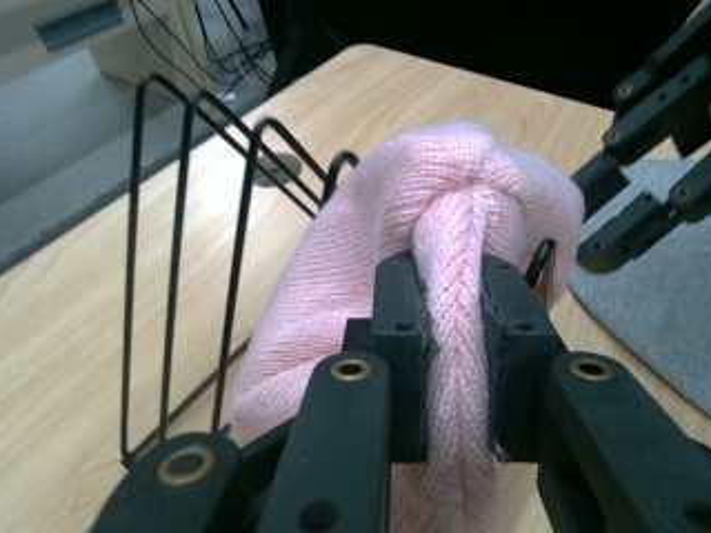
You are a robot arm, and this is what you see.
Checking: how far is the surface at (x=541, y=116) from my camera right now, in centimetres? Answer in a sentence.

Along the camera's viewing axis, the surface at (x=541, y=116) is 46.7 centimetres out.

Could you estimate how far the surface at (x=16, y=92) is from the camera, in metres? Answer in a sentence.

The surface at (x=16, y=92) lies at roughly 1.771 metres from the camera.

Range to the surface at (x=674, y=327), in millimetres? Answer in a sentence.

The surface at (x=674, y=327) has a depth from the camera of 289 millimetres.

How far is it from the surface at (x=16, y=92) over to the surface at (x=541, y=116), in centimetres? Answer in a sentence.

As the crow flies, the surface at (x=16, y=92) to the surface at (x=541, y=116) is 194.1 centimetres.

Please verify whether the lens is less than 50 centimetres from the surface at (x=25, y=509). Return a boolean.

True

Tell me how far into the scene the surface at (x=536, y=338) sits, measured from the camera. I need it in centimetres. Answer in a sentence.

Along the camera's viewing axis, the surface at (x=536, y=338) is 7.4 centimetres out.

